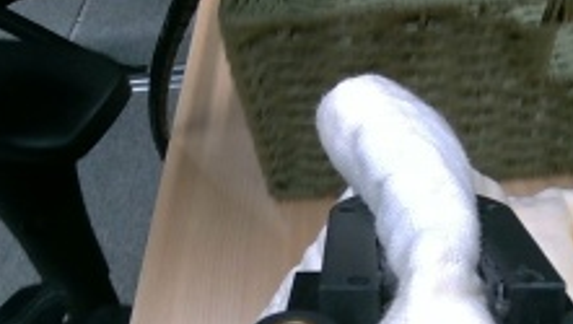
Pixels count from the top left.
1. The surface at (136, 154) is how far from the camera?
around 133.7 cm
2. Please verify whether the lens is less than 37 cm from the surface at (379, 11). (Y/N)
Y
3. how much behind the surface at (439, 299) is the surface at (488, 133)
around 21.5 cm
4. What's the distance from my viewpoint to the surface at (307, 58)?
around 26.1 cm
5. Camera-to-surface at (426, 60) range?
around 25.7 cm
